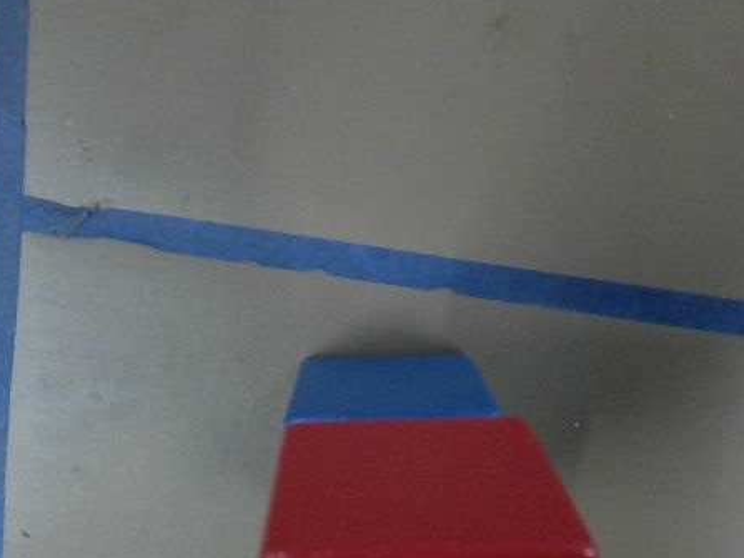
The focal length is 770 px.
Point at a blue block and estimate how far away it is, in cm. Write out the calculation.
Position in the image: (391, 388)
Endpoints: (293, 391), (485, 381)
Apparent size = √((485 - 293)² + (391 - 381)²) = 192 px
Actual size ≈ 4.8 cm
Distance = focal length · actual size / apparent size = 770 · 4.8 / 192 = 19.2 cm
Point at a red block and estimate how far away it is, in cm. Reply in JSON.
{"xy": [425, 542], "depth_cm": 11.4}
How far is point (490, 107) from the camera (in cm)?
20.4
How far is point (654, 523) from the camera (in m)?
0.230
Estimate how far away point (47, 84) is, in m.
0.203
